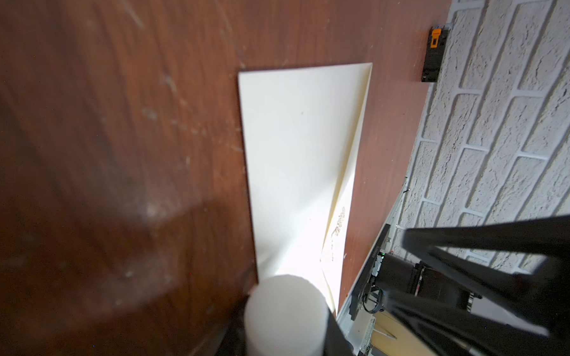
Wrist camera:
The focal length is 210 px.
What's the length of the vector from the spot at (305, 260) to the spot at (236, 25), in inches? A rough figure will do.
5

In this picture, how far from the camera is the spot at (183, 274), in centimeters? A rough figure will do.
6

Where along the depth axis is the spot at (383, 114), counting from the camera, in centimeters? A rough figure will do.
21

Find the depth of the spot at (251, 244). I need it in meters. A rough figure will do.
0.09

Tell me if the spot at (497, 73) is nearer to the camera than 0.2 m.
No.

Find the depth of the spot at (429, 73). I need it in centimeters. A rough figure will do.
34

